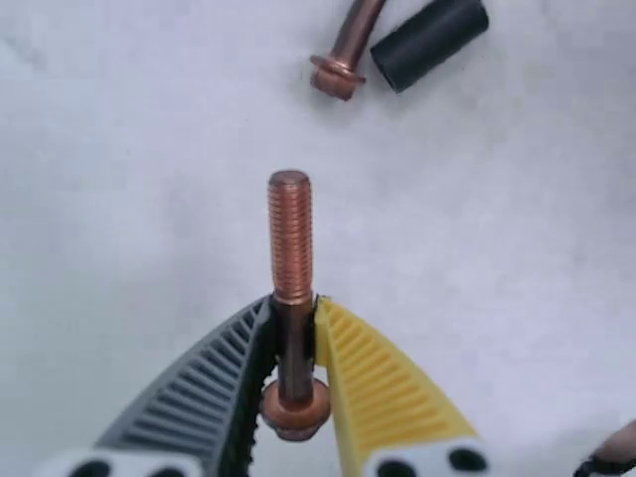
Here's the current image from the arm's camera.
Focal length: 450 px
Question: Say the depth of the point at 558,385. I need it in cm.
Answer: 21.1 centimetres

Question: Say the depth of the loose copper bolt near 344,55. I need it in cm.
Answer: 15.0 centimetres

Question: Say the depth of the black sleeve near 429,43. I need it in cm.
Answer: 14.6 centimetres

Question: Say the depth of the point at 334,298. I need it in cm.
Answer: 19.9 centimetres

